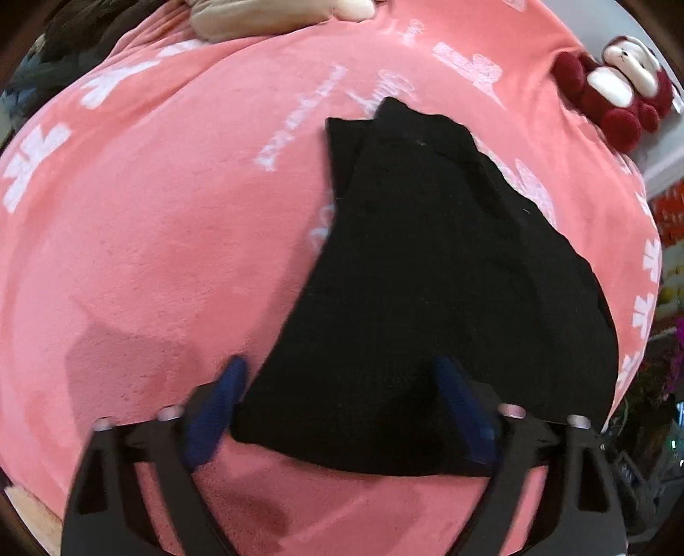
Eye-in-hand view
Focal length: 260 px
which is deeper point (226, 485) or point (417, 157)
Reply in plain English.

Of the two, point (226, 485) and point (417, 157), the farther is point (417, 157).

Checking: how far is point (154, 183) from my camera right now? Reply in plain English.

Measured from the camera, point (154, 183) is 4.1 inches away.

From the camera's point of view, is point (388, 413) more than 1.6 inches away? (yes/no)

yes

